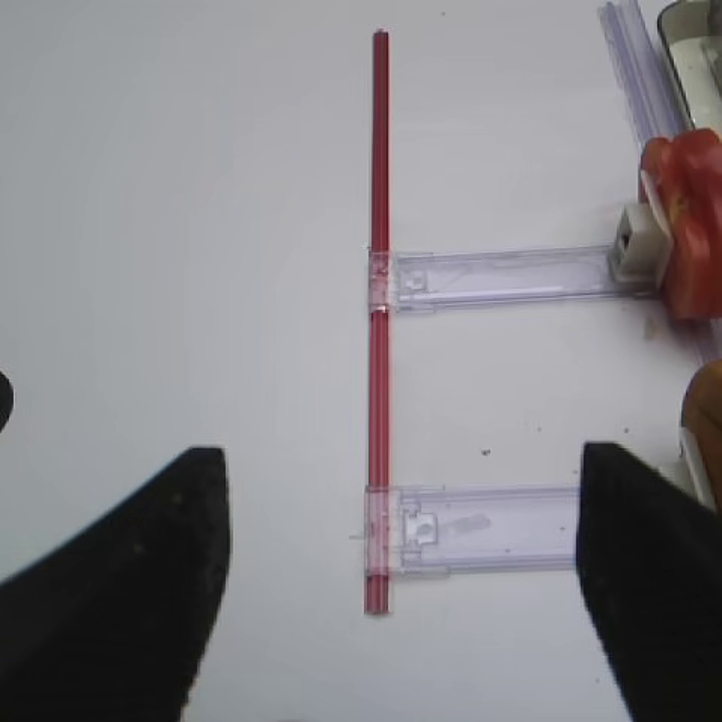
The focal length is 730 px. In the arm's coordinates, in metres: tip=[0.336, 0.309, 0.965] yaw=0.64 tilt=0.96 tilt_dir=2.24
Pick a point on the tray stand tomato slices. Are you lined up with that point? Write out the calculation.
Tray stand tomato slices: at (701, 242)
Spot straight below the gripper: (422, 684)
Error right in the picture ≈ 0.131 m
Error up in the picture ≈ 0.168 m
Picture right, in the arm's axes = (cos(yaw), sin(yaw)) = (cos(0.64), sin(0.64)) = (0.802, 0.597)
Picture up, in the arm's axes = (-sin(yaw), cos(yaw)) = (-0.597, 0.802)
Move = error right × picture right + error up × picture up = 0.131 × (0.802, 0.597) + 0.168 × (-0.597, 0.802) = (0.005, 0.213) m
New position = tip + move = (0.336, 0.309) + (0.005, 0.213) = (0.341, 0.522) m
Length of the move = √(0.005² + 0.213²) = 0.213 m
Lined up (within 0.02 m)? 0.213 ≥ 0.02, so no
